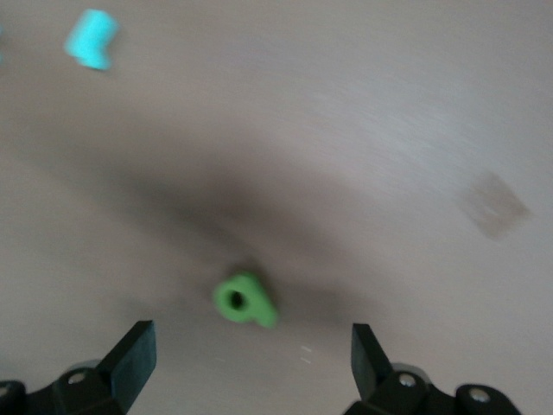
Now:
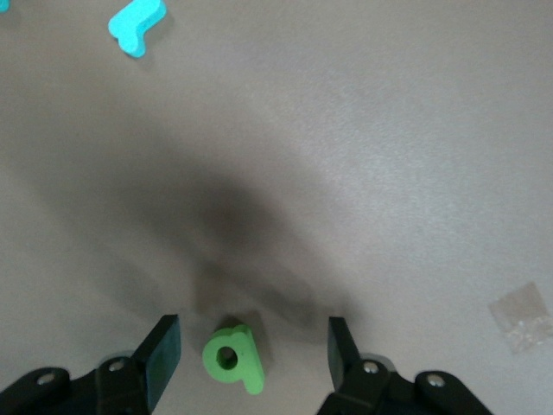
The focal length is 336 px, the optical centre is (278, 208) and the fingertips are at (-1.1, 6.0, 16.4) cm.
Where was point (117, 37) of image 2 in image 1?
[79, 56]
